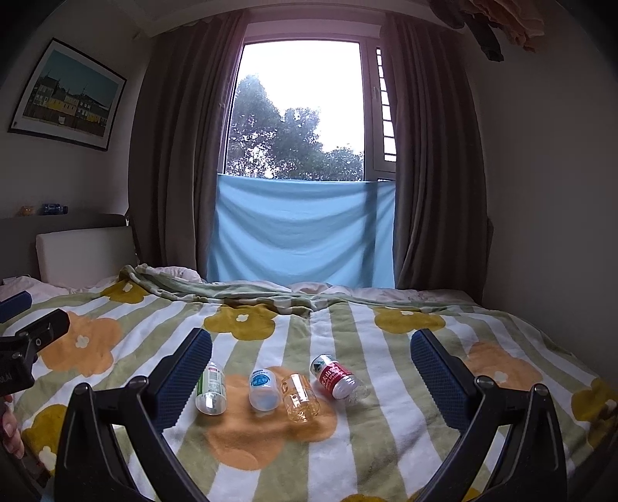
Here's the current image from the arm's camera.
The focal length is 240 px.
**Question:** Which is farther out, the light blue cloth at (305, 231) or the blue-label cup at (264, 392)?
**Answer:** the light blue cloth

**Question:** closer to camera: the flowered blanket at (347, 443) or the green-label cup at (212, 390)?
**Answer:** the flowered blanket

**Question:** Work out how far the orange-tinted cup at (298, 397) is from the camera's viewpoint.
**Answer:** 36.9 cm

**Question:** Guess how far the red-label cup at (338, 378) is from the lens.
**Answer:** 42.3 cm

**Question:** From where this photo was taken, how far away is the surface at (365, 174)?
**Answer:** 130.1 cm

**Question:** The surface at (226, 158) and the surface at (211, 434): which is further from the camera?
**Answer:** the surface at (226, 158)

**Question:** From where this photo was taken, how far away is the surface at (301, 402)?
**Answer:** 36.0 cm

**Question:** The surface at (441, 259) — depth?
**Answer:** 115.6 cm

